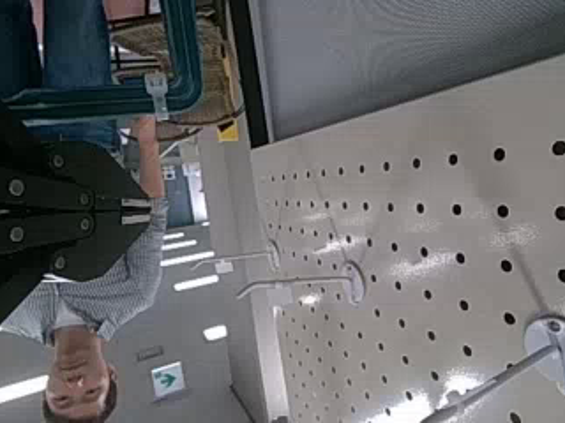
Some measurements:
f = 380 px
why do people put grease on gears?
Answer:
Grease cuts friction and wear between the gear teeth.
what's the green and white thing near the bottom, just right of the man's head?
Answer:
It looks like an emergency exit sign with a running figure on it.
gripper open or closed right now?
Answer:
It looks closed, with the two black fingers together.
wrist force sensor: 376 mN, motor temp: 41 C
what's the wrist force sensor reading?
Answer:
The wrist force sensor reads 376 mN.
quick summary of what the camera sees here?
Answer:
An upside-down indoor view of a man in a checked shirt beside a white perforated panel with hooks, with a black gripper at the left edge.
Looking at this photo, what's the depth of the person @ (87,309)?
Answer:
Approximately 47.2 inches.
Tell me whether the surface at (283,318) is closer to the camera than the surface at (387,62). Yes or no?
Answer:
no
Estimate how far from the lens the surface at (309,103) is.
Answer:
16.0 inches, roughly.
